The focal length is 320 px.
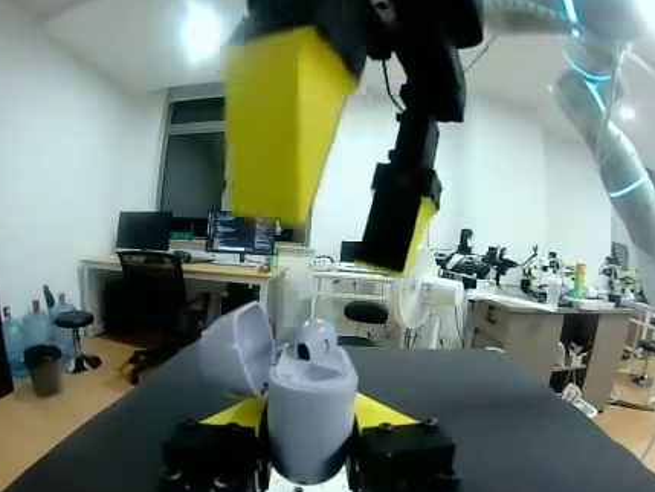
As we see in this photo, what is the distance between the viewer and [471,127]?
270.6 centimetres

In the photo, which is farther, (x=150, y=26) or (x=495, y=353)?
(x=150, y=26)

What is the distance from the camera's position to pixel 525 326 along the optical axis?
4.395ft

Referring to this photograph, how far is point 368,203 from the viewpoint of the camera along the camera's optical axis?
2.89 m

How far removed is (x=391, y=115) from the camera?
9.473 ft

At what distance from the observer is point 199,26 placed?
1.84 meters

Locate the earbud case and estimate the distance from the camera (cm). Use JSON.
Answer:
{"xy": [309, 391], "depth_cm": 7.9}

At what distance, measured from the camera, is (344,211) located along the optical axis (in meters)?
2.91

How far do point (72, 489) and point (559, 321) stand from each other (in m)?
1.88

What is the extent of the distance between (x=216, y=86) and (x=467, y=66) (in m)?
2.46

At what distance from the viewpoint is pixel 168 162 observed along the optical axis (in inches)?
122.63

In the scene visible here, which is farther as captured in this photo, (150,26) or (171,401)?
(150,26)

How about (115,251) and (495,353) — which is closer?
(495,353)

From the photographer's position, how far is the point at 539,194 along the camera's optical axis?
8.632ft

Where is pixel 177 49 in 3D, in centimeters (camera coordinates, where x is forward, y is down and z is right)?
(210.5, -167.4, -120.1)

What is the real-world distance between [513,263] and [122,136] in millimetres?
3433

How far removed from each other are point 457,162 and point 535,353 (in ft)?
6.46

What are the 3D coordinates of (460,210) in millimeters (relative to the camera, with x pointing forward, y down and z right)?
(2772, -344, 1221)
